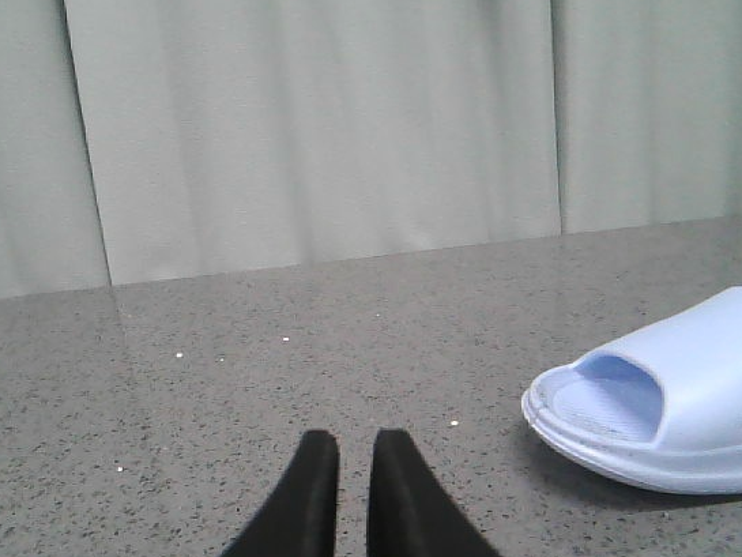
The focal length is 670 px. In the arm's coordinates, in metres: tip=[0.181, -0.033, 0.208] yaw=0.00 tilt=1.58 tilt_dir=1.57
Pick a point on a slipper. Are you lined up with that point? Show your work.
Slipper: pixel (677, 409)
Where the gripper would land if it went straight down: below the picture
Gap right in the picture ≈ 0.121 m
Gap up in the picture ≈ 0.130 m
Picture right, in the arm's axes = (cos(yaw), sin(yaw)) = (cos(0.00), sin(0.00)) = (1.000, 0.000)
Picture up, in the arm's axes = (-sin(yaw), cos(yaw)) = (0.000, 1.000)
Move = gap right × picture right + gap up × picture up = 0.121 × (1.000, 0.000) + 0.130 × (0.000, 1.000) = (0.121, 0.130) m
Target = tip + move = (0.181, -0.033) + (0.121, 0.130) = (0.302, 0.097) m
Length of the move = √(0.121² + 0.130²) = 0.178 m
Lined up (within 0.02 m)? 0.178 ≥ 0.02, so no
